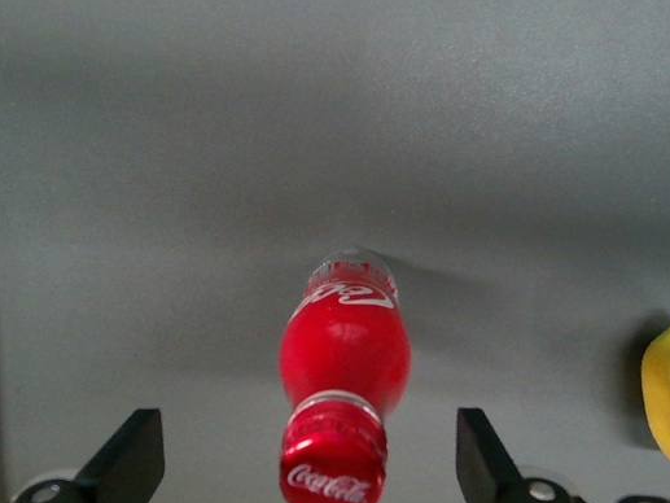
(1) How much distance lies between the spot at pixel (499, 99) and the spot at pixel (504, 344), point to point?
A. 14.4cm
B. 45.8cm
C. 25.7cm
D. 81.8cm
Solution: A.
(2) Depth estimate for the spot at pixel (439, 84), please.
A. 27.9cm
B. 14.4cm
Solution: A.
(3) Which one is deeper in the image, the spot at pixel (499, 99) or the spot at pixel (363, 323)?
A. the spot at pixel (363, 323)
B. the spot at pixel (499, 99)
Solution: B.
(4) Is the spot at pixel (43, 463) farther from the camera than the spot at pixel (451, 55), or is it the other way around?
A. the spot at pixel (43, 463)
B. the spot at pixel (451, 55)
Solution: A.
